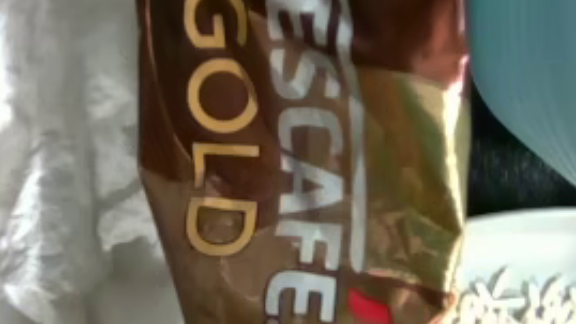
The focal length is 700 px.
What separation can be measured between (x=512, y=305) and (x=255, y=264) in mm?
94

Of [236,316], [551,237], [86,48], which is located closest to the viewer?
[236,316]

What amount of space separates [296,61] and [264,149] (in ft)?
0.03

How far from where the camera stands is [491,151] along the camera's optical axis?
152 mm

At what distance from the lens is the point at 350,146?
78mm

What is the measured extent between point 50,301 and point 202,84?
6.9 centimetres

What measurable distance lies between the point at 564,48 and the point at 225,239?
0.04 meters

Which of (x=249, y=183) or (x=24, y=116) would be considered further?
(x=24, y=116)

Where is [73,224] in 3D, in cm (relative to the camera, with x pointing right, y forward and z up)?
(-3.9, 12.7, -1.2)

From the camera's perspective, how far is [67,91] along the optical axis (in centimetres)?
12.6

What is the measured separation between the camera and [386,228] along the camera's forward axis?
78 millimetres

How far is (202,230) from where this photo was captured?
78mm

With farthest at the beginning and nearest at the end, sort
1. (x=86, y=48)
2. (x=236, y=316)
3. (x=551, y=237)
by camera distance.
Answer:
1. (x=551, y=237)
2. (x=86, y=48)
3. (x=236, y=316)

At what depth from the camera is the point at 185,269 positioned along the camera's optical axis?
0.08 meters

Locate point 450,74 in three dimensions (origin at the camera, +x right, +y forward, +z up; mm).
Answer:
(18, 79, 10)

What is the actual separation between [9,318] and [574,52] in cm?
10.7

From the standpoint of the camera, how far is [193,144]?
0.08 m

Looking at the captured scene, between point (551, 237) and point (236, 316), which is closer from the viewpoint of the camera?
point (236, 316)

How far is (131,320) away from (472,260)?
0.238 feet

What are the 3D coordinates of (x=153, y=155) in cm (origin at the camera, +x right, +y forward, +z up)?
(-1.5, 8.0, 0.1)

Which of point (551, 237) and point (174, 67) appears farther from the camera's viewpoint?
point (551, 237)

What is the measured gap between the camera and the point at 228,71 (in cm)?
7.9

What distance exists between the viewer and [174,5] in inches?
3.14
